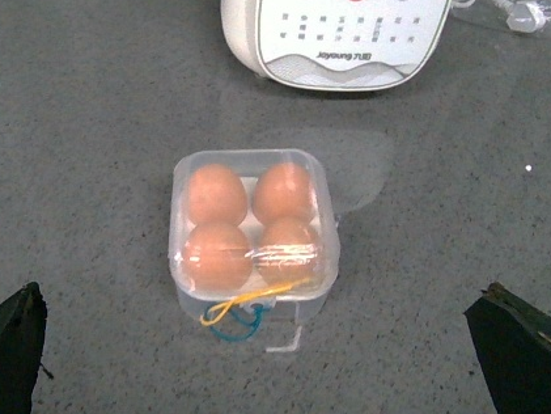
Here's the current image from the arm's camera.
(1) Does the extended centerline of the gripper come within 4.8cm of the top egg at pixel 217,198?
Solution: No
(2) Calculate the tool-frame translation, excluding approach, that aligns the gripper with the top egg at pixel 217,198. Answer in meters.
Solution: left by 0.004; down by 0.095
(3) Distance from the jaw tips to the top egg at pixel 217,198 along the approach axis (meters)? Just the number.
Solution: 0.200
